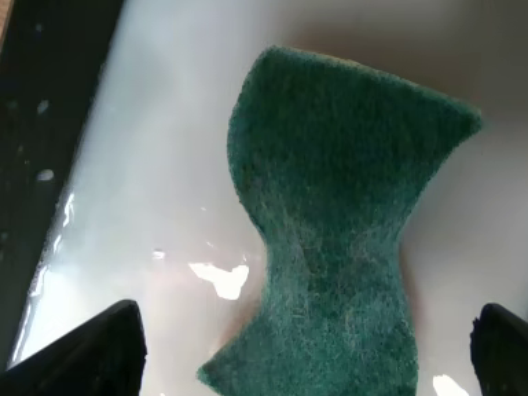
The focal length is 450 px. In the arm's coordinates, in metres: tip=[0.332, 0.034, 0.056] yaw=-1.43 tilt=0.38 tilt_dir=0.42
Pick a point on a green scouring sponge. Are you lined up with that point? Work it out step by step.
Green scouring sponge: pixel (341, 195)
Where the gripper would land: (317, 276)
Error right in the image ~ 0.006 m
Error up in the image ~ 0.024 m
Image right, in the arm's axes = (cos(yaw), sin(yaw)) = (cos(-1.43), sin(-1.43)) = (0.140, -0.990)
Image up, in the arm's axes = (-sin(yaw), cos(yaw)) = (0.990, 0.140)
Move = error right * image right + error up * image up = 0.006 * (0.140, -0.990) + 0.024 * (0.990, 0.140) = (0.025, -0.003) m
Goal = tip + move = (0.332, 0.034) + (0.025, -0.003) = (0.357, 0.031) m
Distance to move = sqrt(0.025**2 + (-0.003)**2) = 0.025 m
Lined up (within 0.02 m)? 0.025 >= 0.02, so no
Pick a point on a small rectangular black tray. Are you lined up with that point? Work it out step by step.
Small rectangular black tray: pixel (14, 127)
Where the gripper would land: (317, 276)
Error right in the image ~ -0.094 m
Error up in the image ~ 0.042 m
Image right, in the arm's axes = (cos(yaw), sin(yaw)) = (cos(-1.43), sin(-1.43)) = (0.140, -0.990)
Image up, in the arm's axes = (-sin(yaw), cos(yaw)) = (0.990, 0.140)
Move = error right * image right + error up * image up = -0.094 * (0.140, -0.990) + 0.042 * (0.990, 0.140) = (0.028, 0.099) m
Goal = tip + move = (0.332, 0.034) + (0.028, 0.099) = (0.360, 0.133) m
Distance to move = sqrt(0.028**2 + 0.099**2) = 0.103 m
Lined up (within 0.02 m)? 0.103 >= 0.02, so no
